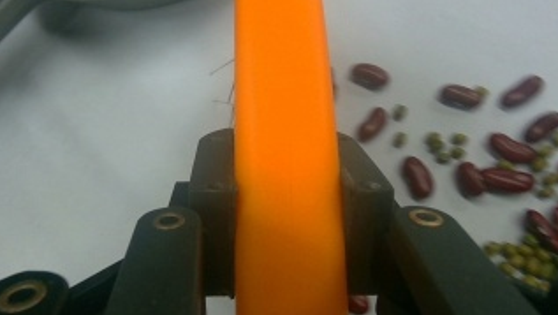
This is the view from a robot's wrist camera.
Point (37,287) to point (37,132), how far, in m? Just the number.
0.158
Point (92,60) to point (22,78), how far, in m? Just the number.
0.044
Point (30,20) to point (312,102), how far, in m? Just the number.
0.223
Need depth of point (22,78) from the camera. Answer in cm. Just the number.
20.1
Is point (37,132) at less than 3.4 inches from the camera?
no
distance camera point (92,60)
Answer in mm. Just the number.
196
